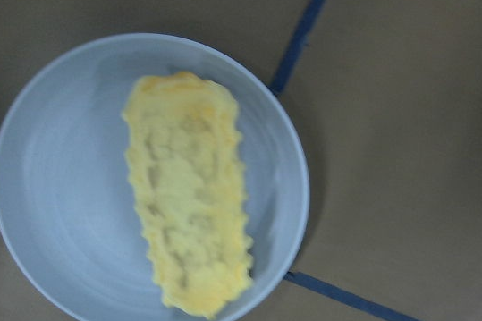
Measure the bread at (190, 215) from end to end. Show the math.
Actual span ~ 15.2 cm
Endpoints: (176, 74), (201, 317)
Apparent span = sqrt((201 - 176)**2 + (317 - 74)**2) = 244 px
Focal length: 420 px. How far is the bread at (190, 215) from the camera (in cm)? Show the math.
Distance from the camera = focal length * actual span / apparent span = 420 * 15.2 / 244 = 26.2 cm
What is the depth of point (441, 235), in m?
0.304
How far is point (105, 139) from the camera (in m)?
0.278
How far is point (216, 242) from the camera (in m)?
0.252
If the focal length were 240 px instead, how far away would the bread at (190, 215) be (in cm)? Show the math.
Distance from the camera = focal length * actual span / apparent span = 240 * 15.2 / 244 = 15.0 cm
